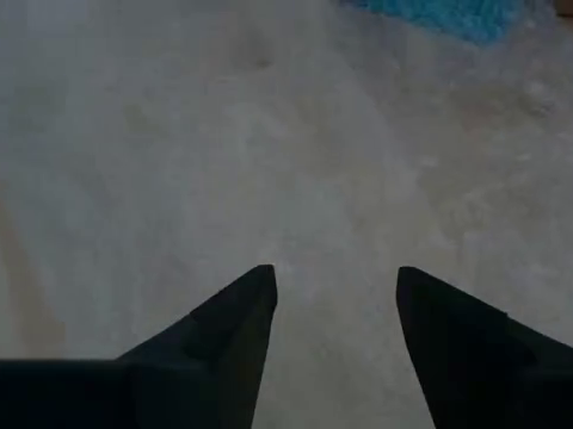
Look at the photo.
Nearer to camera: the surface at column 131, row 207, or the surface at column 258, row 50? The surface at column 131, row 207
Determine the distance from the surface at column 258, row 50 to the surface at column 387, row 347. 18.9 cm
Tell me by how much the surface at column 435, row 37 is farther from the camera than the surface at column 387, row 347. 6.2 cm
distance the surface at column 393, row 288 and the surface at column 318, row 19 17.8 cm
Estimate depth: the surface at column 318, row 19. 25.2 cm
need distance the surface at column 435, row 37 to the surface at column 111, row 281 24.3 cm
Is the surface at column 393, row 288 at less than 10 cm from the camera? Nope
